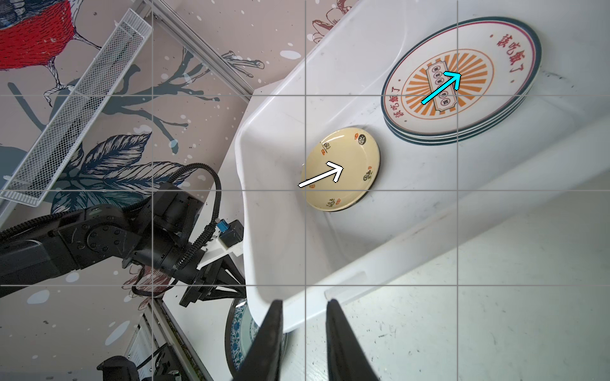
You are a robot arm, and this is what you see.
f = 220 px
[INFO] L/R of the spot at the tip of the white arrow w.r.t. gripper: right
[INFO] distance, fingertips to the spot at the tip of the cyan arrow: 357 millimeters
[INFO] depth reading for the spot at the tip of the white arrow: 386 millimeters
